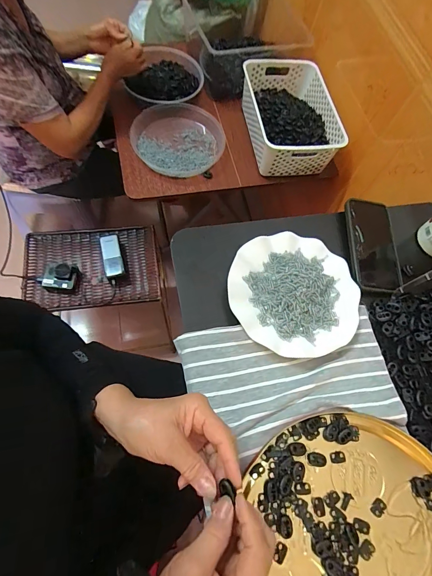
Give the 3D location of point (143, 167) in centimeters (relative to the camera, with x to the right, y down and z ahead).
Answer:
(-18.3, -30.5, 78.8)

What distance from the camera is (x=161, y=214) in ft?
3.900

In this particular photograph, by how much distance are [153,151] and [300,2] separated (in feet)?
2.585

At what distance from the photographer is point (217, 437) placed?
0.292m

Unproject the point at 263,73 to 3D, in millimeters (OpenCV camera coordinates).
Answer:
(130, -581, 846)

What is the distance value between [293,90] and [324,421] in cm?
90.1

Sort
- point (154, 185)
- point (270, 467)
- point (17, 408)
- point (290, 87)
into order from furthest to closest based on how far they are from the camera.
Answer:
point (290, 87)
point (154, 185)
point (270, 467)
point (17, 408)

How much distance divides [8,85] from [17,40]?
0.340 feet

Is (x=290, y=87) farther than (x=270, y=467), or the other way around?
(x=290, y=87)

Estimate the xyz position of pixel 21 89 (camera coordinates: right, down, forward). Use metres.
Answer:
(-0.402, -0.410, 0.645)

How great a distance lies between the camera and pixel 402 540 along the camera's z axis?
1.149 feet

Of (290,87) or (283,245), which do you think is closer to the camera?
(283,245)

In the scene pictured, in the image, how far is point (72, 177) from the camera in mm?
916

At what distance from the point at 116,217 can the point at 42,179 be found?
1.044 feet

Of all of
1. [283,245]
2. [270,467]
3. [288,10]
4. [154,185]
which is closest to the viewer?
[270,467]

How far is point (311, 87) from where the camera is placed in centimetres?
87.0

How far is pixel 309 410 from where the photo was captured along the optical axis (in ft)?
1.289

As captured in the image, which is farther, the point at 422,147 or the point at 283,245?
the point at 422,147

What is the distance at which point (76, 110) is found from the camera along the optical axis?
76.8 cm

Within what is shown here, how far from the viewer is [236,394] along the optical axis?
39.5 cm

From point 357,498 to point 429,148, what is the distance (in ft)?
1.996

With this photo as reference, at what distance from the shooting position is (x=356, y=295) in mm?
450

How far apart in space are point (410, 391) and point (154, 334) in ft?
2.973
